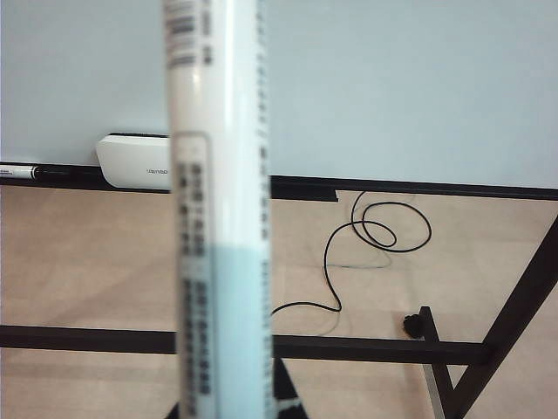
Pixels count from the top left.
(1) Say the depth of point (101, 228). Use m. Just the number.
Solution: 1.396
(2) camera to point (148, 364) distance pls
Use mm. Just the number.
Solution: 1006
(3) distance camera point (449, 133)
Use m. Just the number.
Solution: 0.425
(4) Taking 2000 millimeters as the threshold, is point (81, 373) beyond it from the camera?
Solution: nope
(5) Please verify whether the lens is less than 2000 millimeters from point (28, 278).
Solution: yep
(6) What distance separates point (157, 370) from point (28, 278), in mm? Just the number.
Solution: 552
